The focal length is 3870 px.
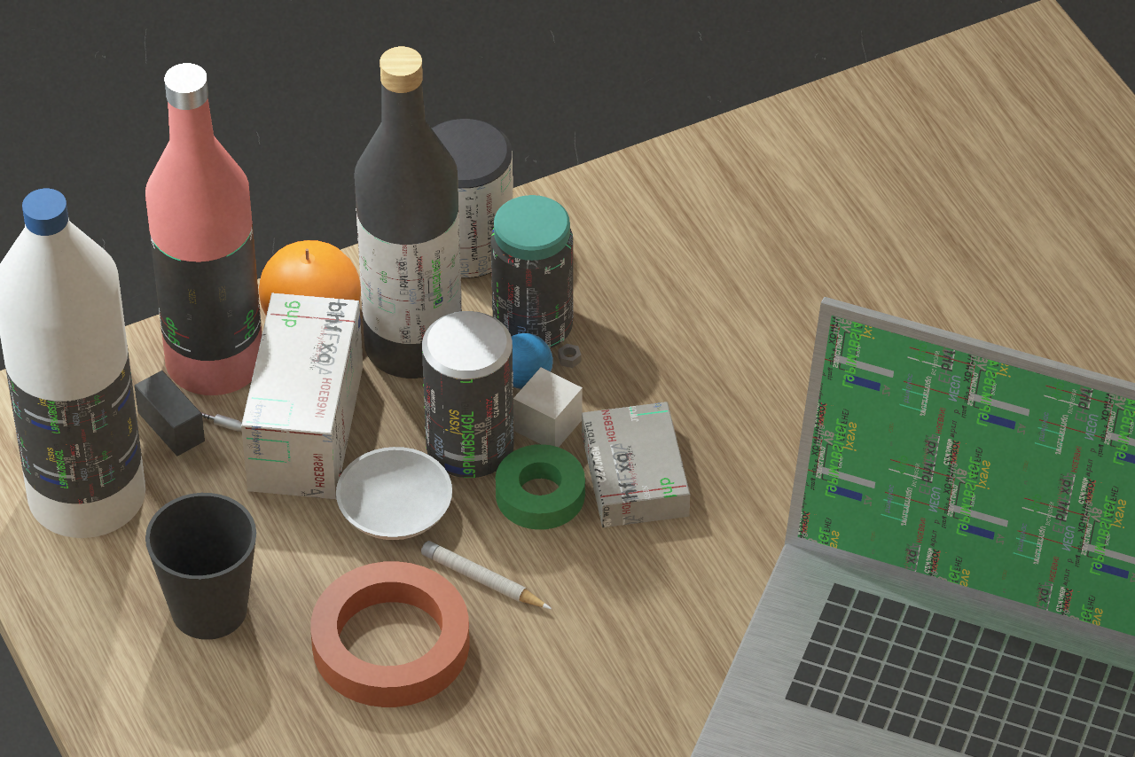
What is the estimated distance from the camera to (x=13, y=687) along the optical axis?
3.71m

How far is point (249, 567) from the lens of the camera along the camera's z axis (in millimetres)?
2753

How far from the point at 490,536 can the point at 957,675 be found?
1.187 feet

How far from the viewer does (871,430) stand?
9.034 ft

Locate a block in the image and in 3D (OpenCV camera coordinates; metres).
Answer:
(169, 413), at (-0.297, 0.026, 2.890)

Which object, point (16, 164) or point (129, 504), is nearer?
point (129, 504)

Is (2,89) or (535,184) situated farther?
(2,89)

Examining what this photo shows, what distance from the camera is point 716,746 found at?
8.912ft

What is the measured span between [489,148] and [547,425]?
0.23 meters

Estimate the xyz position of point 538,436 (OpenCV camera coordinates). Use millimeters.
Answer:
(-22, 44, 2909)

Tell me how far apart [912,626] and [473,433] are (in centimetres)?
35.2

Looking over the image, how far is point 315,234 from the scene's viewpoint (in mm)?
4104

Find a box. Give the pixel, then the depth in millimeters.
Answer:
(635, 464), 2866 millimeters

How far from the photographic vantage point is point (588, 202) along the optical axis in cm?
308.0

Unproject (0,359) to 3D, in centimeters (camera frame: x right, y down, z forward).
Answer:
(-58.5, -2.0, 398.8)

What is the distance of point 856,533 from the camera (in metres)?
2.81

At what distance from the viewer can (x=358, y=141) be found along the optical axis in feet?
13.76

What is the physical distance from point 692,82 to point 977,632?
156.7 cm

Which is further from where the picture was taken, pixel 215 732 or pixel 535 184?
pixel 535 184
